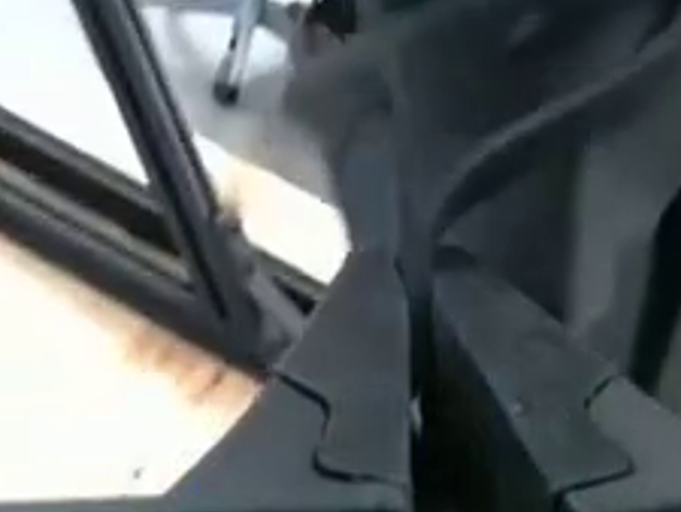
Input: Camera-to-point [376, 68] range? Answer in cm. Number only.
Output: 12.1
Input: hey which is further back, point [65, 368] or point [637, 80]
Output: point [65, 368]
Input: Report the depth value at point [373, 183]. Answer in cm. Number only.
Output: 13.3
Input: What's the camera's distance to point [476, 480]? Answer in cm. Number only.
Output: 7.9
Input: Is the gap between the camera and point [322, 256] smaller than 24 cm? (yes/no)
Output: no
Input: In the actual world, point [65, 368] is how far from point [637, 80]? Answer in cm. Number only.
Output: 34.8
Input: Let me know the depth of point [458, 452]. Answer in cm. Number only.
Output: 8.3
